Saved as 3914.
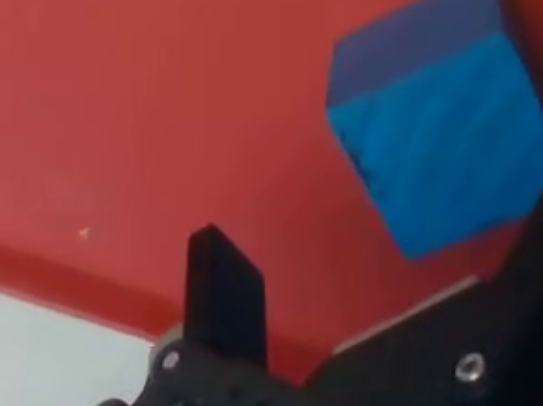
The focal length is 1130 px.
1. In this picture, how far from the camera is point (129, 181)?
about 36cm
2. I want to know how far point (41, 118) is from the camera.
about 35cm
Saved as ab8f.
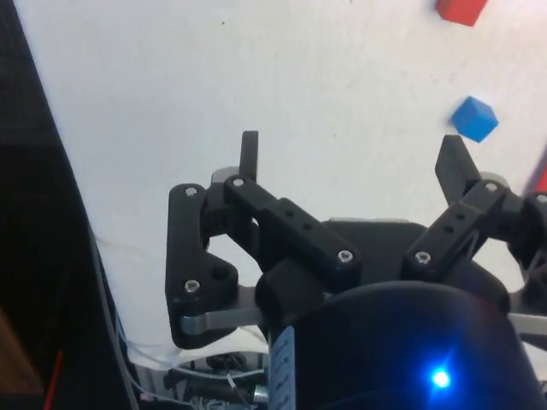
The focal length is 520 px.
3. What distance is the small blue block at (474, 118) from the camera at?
about 52cm
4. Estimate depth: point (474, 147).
about 58cm
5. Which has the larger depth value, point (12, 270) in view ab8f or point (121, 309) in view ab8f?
point (12, 270) in view ab8f
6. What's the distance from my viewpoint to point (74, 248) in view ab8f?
about 136cm
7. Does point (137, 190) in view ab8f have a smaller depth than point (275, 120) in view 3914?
no
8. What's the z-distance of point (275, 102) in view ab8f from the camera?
about 53cm
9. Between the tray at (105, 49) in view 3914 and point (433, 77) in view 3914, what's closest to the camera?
point (433, 77) in view 3914
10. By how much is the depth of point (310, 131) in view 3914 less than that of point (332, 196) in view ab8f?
29cm
